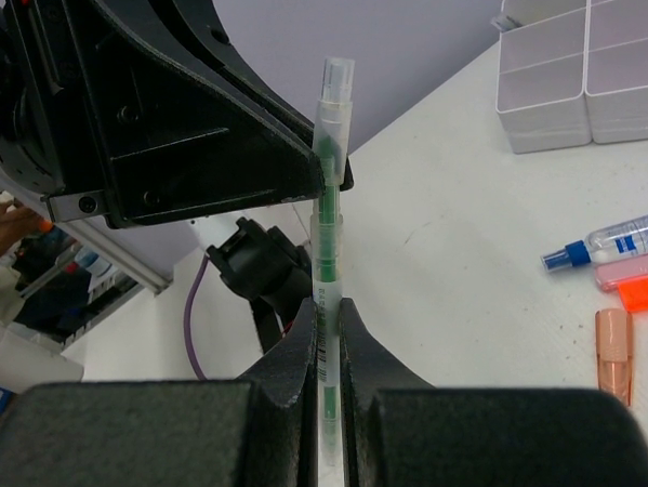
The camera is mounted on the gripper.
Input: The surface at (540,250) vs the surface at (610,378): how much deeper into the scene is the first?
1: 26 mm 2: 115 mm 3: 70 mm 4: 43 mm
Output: 2
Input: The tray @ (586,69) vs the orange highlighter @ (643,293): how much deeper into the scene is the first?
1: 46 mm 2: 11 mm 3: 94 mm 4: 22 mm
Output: 3
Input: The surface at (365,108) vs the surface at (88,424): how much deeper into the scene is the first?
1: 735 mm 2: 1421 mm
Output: 1
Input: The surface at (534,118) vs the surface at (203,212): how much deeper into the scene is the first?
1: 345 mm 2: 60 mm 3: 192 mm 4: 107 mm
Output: 1
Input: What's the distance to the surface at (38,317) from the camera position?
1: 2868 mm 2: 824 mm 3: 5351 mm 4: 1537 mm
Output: 4
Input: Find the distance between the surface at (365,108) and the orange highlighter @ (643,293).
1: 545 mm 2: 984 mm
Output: 1
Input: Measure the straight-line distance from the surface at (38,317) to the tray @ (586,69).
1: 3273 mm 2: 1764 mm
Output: 2
